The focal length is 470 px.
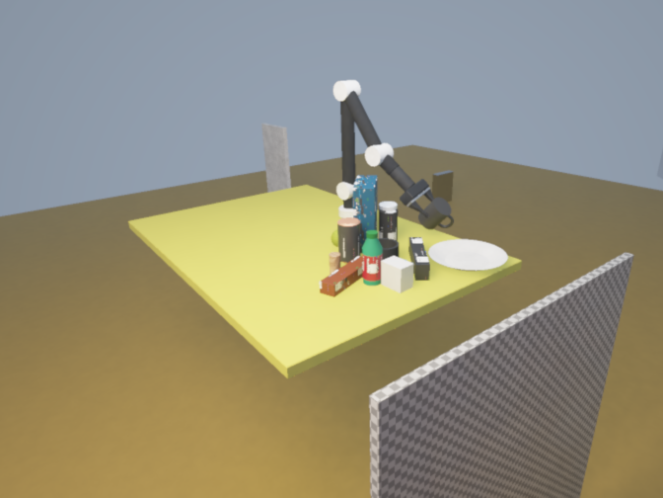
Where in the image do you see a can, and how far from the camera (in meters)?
(348, 239), 1.340 meters

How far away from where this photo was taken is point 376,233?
1.193 meters

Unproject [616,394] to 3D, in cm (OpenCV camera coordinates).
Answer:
(121.6, 61.9, 193.9)

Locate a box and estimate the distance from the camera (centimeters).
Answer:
(418, 259), 126.4 centimeters

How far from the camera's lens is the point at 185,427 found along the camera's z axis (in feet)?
6.294

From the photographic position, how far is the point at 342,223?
4.368 ft

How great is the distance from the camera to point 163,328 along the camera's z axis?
2626 mm

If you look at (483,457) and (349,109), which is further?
(349,109)

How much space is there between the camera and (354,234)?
133.8 centimetres

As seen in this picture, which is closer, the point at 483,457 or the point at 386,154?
the point at 483,457

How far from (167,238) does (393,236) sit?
760mm

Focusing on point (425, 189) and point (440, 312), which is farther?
point (440, 312)

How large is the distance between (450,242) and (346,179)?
18.46 inches

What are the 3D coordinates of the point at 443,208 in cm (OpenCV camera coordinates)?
(35.3, -12.7, 145.9)

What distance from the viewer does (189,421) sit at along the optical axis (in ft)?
6.391

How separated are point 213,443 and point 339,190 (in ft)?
3.521

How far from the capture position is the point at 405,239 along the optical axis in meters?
1.531

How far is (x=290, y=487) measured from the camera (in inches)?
63.80

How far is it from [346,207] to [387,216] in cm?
31.1
